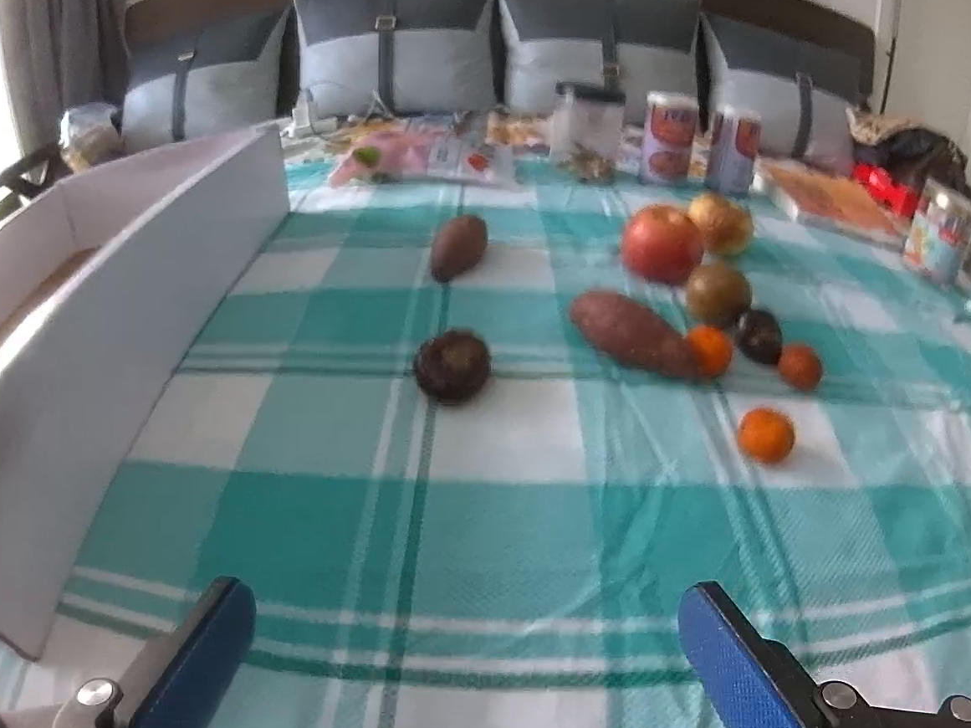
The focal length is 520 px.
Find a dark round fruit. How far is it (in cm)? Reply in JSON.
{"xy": [452, 366], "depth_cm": 27.5}
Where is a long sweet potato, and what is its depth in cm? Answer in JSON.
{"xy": [631, 335], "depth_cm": 28.7}
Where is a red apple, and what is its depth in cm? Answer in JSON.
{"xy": [663, 244], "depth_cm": 35.3}
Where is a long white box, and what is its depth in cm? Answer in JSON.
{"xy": [78, 351], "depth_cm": 20.8}
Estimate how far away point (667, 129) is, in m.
0.504
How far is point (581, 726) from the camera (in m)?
0.163
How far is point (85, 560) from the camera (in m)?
0.207
